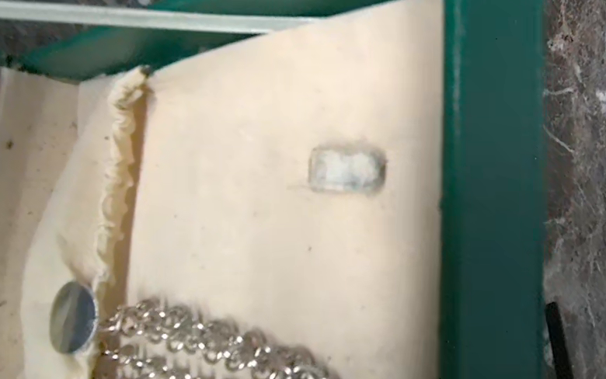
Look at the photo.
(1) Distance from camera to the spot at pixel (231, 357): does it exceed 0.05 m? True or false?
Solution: true
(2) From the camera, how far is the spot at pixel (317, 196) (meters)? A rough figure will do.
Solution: 0.10
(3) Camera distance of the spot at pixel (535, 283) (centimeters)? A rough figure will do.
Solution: 8
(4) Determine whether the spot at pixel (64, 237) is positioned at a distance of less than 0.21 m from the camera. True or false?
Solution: true
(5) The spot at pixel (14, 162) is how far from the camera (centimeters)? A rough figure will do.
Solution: 19
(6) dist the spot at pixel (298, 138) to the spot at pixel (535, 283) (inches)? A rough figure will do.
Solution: 2
